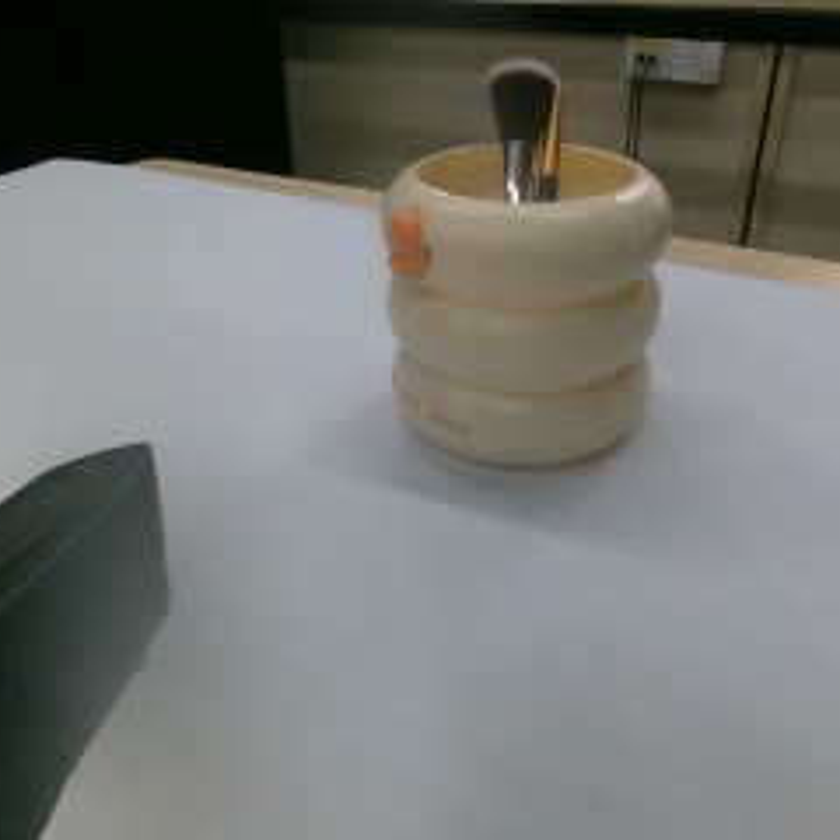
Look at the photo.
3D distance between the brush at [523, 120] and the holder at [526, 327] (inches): 4
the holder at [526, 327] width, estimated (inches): 4
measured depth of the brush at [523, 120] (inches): 11
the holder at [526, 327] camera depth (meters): 0.25
